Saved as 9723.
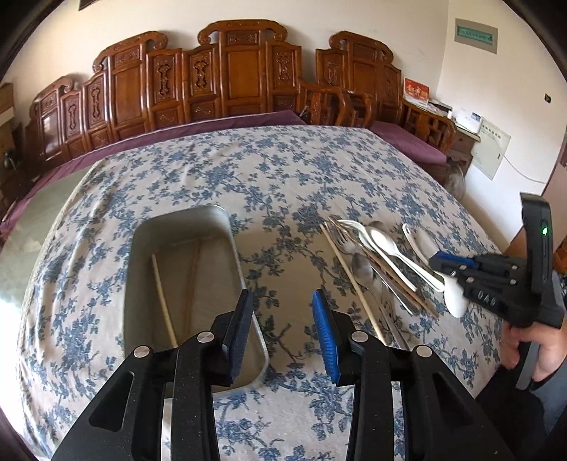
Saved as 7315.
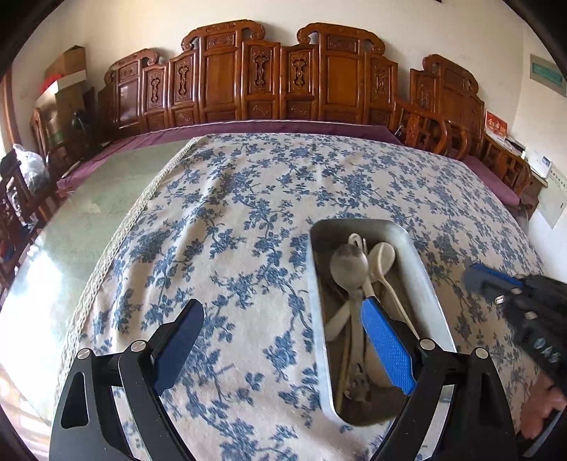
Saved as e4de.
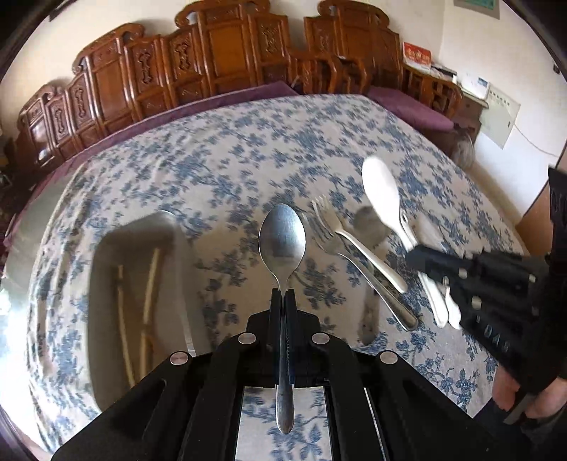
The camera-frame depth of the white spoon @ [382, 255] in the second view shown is 24.6 cm.
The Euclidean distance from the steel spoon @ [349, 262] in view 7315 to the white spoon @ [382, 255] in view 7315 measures 5.3 cm.
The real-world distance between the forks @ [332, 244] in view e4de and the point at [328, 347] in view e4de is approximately 18.2 cm.
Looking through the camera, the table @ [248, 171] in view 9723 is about 42.3 cm away.
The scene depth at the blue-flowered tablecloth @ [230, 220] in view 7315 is 32.1 cm.
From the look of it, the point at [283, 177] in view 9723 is 41.1 cm from the camera.
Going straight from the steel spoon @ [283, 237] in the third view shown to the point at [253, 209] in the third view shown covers 15.8 cm.
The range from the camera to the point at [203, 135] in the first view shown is 57.3 cm.
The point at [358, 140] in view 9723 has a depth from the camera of 60.8 cm.
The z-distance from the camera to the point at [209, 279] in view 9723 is 24.8 cm.
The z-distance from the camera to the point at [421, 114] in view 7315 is 73.3 cm.
